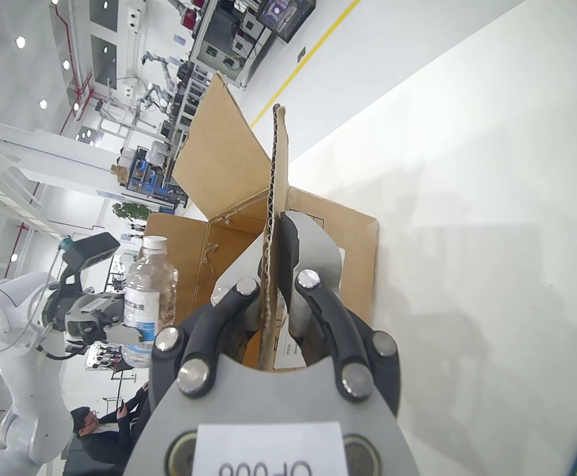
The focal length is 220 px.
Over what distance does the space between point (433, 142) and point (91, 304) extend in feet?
1.691

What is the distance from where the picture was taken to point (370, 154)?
33.3cm

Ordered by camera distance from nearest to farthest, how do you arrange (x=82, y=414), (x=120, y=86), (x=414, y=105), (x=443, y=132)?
1. (x=443, y=132)
2. (x=414, y=105)
3. (x=82, y=414)
4. (x=120, y=86)

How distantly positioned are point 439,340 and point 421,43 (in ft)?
4.488

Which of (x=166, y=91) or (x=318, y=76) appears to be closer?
(x=318, y=76)

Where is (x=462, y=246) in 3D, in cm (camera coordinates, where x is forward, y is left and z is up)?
(21.0, -18.7, -1.8)

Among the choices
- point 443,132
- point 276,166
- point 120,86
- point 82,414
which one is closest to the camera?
point 276,166

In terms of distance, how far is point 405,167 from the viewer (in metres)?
0.280

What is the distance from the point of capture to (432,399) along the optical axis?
0.666 feet

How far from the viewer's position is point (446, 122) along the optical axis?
0.245 m

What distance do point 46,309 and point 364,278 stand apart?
440 mm

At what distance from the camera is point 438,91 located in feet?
0.842

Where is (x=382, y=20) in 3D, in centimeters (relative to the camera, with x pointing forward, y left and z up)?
(119.9, -62.3, 126.3)

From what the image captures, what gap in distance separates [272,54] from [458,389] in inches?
133.28

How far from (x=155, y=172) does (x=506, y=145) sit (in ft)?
20.885

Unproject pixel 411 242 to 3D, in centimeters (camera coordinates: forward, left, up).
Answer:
(25.6, -15.9, -1.6)

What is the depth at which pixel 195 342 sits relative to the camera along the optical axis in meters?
0.066

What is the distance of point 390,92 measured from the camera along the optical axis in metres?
0.323

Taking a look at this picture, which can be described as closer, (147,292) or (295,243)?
(295,243)

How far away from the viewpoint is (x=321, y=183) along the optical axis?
42.0 centimetres

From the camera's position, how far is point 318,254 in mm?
95

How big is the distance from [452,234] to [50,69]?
27.392ft

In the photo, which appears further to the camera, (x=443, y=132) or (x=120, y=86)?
(x=120, y=86)
